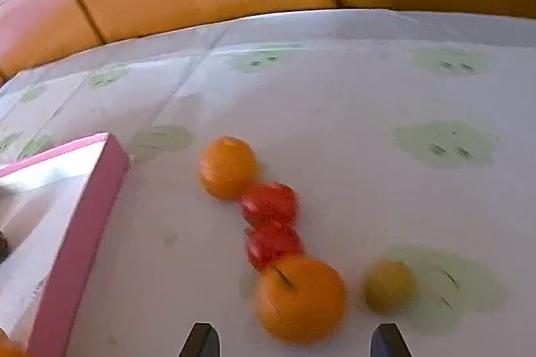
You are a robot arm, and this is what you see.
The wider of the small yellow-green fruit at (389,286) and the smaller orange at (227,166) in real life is the smaller orange.
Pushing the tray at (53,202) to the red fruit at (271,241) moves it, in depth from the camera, closer
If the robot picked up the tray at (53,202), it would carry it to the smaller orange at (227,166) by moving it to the right in the frame.
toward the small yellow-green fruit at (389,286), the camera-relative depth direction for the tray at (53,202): closer
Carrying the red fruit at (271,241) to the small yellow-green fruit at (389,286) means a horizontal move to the right in the frame.
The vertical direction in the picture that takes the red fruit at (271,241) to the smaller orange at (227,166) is up.
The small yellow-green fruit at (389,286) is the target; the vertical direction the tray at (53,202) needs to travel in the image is down.
